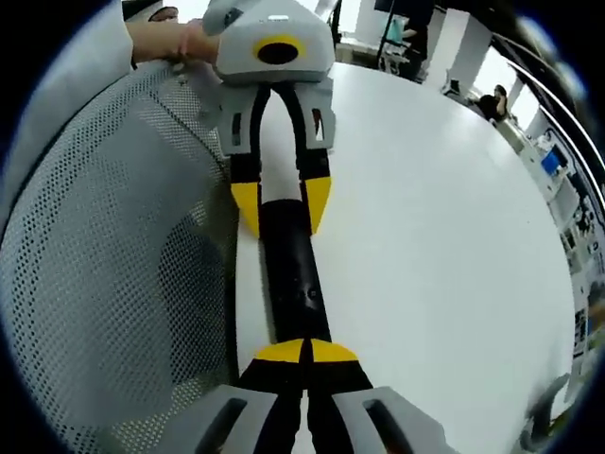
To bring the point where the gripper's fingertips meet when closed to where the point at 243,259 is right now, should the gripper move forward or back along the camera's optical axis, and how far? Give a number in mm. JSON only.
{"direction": "forward", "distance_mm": 32}

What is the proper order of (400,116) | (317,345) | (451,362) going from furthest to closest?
(400,116) → (451,362) → (317,345)

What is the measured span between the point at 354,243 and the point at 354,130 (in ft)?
0.632

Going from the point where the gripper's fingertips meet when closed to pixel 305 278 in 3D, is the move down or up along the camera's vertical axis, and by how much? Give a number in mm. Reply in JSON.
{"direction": "up", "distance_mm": 28}

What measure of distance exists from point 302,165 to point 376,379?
18.0 cm

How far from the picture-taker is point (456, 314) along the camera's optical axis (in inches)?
5.83

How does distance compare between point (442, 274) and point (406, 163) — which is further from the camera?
point (406, 163)

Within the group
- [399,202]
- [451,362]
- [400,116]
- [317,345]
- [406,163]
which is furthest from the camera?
[400,116]

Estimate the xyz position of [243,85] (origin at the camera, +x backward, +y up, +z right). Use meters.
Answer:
(-0.110, 0.116, -0.045)

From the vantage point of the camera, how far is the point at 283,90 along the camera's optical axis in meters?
0.124

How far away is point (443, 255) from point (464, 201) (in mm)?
121

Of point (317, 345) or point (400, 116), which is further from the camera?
point (400, 116)

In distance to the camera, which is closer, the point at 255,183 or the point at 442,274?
the point at 255,183

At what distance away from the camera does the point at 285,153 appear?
0.726 ft

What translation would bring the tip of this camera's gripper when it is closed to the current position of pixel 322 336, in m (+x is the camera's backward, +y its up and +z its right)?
(-0.001, -0.012, 0.002)

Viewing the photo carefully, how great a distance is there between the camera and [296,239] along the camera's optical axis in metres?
0.159

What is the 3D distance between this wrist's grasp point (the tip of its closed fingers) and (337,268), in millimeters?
51

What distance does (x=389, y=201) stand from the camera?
7.90 inches

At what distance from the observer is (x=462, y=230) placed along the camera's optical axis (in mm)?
195

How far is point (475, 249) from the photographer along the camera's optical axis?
0.605 ft

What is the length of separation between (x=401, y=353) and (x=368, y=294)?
0.061m

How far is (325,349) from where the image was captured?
9.1 cm

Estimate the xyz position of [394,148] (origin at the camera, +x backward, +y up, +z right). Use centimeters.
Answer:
(-25.0, 13.6, 13.3)

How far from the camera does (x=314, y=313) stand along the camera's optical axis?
134 mm

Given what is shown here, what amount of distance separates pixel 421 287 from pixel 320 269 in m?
0.098

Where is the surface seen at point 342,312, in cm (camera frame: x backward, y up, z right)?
(-14.7, -5.6, 3.0)

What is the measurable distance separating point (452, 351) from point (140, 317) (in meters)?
0.266
